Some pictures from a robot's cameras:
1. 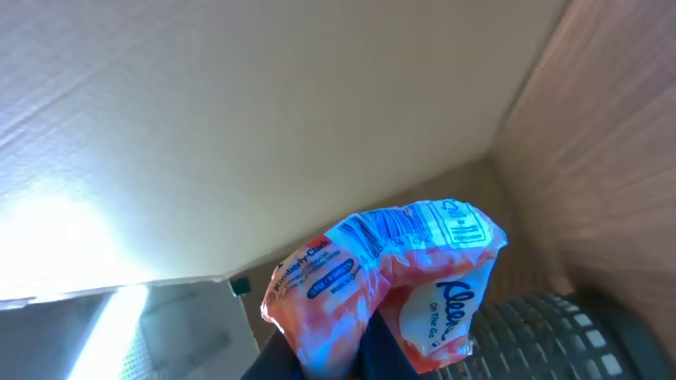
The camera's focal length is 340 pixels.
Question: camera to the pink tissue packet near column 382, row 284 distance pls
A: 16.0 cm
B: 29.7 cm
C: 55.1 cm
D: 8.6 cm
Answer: D

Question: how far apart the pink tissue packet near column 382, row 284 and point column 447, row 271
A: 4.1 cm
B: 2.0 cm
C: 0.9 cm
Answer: B

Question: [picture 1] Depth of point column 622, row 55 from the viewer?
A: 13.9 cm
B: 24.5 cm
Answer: B

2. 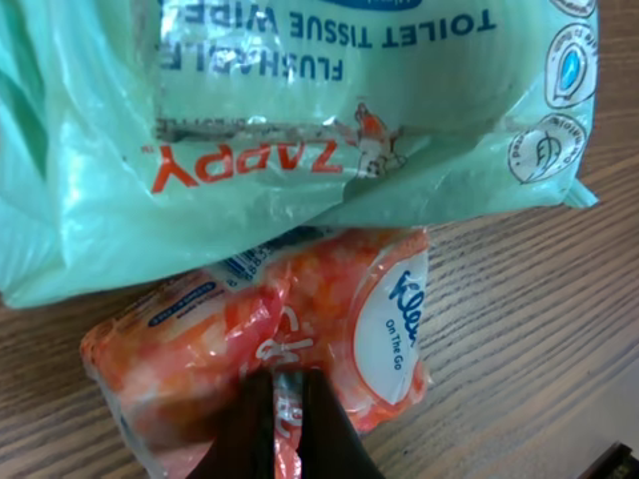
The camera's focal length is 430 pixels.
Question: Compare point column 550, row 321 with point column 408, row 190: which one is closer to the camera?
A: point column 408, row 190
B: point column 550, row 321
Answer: A

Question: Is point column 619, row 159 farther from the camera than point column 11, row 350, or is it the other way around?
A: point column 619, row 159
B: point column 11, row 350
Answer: A

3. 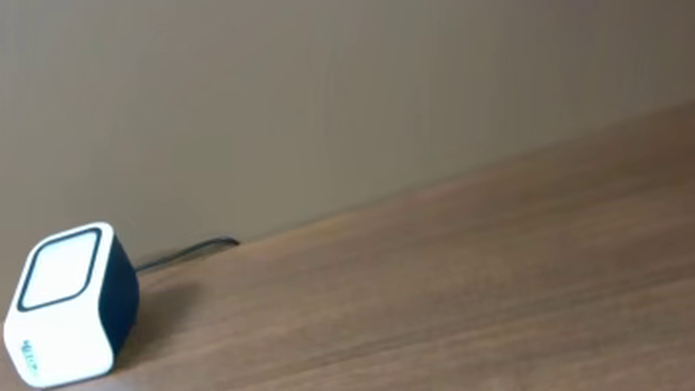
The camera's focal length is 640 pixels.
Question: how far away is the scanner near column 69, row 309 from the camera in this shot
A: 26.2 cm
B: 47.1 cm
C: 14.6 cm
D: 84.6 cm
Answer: B

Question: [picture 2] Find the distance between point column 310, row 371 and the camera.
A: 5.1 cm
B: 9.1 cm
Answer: B

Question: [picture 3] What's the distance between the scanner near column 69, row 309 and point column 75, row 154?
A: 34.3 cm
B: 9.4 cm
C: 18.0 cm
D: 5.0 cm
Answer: C

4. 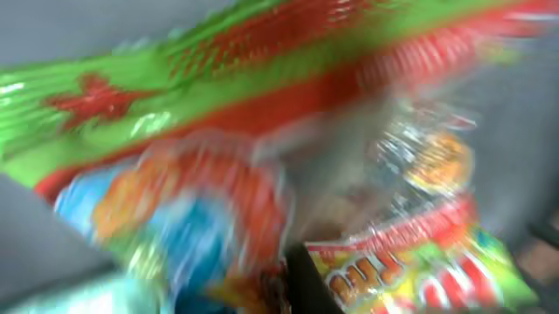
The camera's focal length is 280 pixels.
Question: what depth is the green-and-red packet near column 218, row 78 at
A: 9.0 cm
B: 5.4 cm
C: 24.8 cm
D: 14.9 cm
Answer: A

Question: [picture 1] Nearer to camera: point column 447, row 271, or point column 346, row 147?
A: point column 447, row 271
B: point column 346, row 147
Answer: A

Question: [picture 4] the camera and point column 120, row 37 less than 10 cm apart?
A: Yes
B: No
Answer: A

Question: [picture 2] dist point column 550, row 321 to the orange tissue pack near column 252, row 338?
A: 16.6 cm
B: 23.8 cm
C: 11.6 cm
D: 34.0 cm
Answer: A

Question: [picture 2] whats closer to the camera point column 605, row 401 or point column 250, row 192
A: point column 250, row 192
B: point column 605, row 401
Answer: A

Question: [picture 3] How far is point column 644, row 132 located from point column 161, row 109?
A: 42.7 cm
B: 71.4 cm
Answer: A

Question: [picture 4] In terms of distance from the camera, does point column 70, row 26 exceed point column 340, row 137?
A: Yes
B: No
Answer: B

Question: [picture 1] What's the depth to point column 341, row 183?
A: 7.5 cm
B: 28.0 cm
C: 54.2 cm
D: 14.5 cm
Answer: C

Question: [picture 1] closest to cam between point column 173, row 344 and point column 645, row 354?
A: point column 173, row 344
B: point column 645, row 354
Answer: B

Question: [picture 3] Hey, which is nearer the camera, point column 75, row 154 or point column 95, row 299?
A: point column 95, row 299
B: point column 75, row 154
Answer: A

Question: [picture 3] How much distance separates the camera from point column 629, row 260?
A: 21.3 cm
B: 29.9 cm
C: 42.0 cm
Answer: C

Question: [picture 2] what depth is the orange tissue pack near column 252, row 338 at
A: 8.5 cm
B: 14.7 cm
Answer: A

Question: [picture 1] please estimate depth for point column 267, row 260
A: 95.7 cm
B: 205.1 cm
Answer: A

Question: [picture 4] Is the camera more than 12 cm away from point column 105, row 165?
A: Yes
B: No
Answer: B

